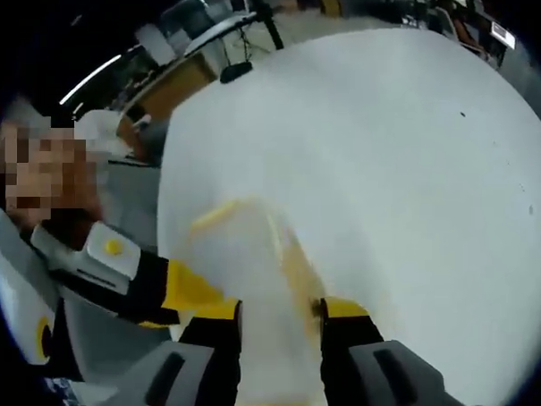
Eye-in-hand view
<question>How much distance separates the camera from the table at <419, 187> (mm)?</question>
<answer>171 millimeters</answer>
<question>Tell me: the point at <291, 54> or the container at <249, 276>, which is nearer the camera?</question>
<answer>the container at <249, 276></answer>
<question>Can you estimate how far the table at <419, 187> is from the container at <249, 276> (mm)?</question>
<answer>227 millimeters</answer>
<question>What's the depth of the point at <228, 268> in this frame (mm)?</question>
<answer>220 millimeters</answer>
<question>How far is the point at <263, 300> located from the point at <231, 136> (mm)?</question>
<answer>269 millimeters</answer>
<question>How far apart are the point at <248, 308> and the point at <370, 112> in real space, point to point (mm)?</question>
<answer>320 millimeters</answer>
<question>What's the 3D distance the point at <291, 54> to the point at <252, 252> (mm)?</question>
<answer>526 millimeters</answer>
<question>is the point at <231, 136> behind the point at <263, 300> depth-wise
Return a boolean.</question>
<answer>true</answer>
